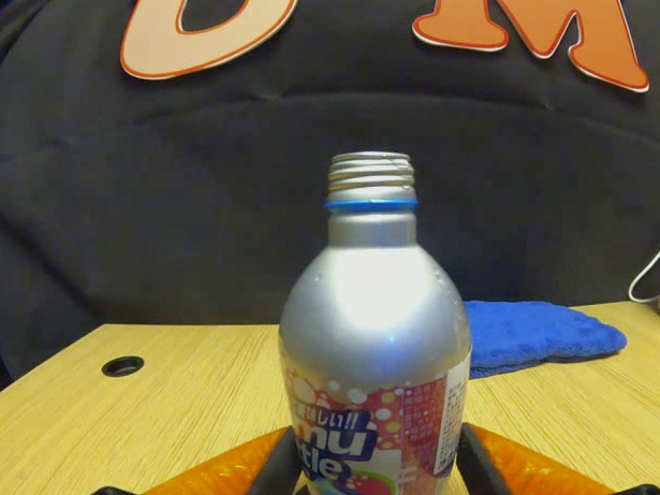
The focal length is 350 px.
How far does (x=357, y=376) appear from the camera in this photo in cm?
7.9

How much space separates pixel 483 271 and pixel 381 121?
240 millimetres

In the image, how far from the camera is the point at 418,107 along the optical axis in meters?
0.343

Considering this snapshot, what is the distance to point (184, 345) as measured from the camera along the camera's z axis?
372mm

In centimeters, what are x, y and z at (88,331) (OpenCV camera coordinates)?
(-37.8, 12.7, 42.0)

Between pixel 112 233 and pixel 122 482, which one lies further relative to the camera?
pixel 112 233

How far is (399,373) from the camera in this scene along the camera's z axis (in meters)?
0.078

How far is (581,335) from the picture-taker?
10.77 inches

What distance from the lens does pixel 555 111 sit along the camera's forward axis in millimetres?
326

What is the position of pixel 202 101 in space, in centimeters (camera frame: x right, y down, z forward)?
(-14.8, -19.1, 34.1)

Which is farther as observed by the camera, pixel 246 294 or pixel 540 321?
pixel 246 294

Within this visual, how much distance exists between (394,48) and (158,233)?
361 mm

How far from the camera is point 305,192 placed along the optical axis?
37.5 cm

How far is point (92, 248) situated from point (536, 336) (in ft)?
1.764

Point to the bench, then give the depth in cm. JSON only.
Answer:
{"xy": [651, 411], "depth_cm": 15.6}

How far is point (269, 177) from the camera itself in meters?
0.369

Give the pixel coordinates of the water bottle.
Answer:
(374, 368)

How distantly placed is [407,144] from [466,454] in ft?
1.109
